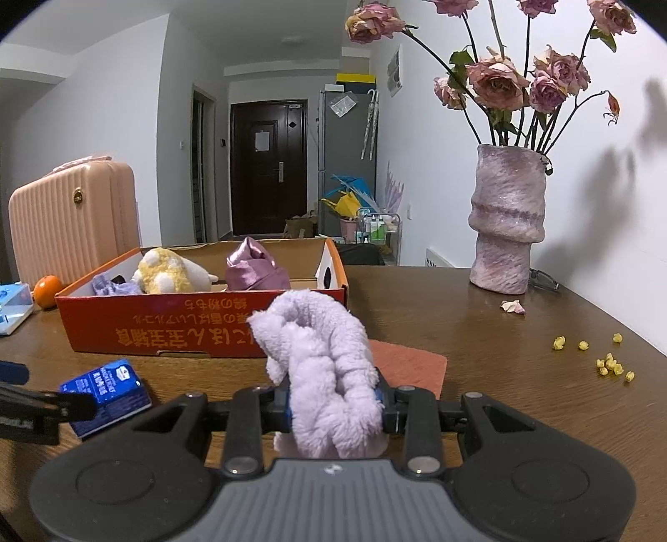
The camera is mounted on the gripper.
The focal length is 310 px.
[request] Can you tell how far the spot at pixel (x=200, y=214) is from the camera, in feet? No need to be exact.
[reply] 11 feet.
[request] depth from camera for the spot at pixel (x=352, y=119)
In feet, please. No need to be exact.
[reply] 9 feet.
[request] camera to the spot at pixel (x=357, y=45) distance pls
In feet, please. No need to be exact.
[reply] 9 feet.
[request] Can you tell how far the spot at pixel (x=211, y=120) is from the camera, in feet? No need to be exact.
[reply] 11 feet.
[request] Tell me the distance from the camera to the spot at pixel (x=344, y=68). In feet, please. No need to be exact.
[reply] 10 feet.
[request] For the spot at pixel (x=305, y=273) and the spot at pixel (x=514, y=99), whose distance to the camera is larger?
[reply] The spot at pixel (x=305, y=273).
